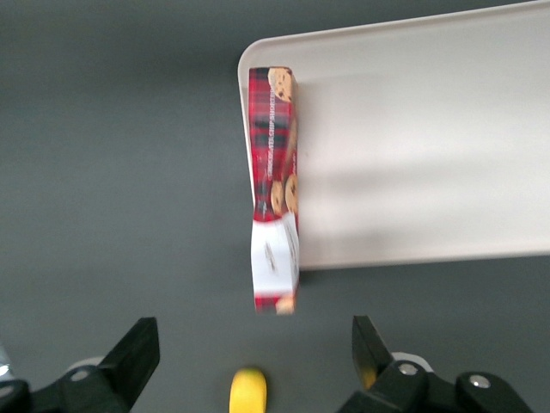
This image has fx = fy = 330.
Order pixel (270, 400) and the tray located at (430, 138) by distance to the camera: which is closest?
The tray located at (430, 138) is nearer.
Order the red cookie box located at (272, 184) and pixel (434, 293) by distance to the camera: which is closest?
The red cookie box located at (272, 184) is nearer.
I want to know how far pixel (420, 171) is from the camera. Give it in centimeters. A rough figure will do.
Pixel (420, 171) sits about 37 cm away.
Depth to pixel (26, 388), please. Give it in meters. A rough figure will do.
Maybe 0.10 m.
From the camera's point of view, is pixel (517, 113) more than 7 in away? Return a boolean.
True
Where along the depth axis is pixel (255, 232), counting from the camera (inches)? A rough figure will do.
I'd say 12 in.
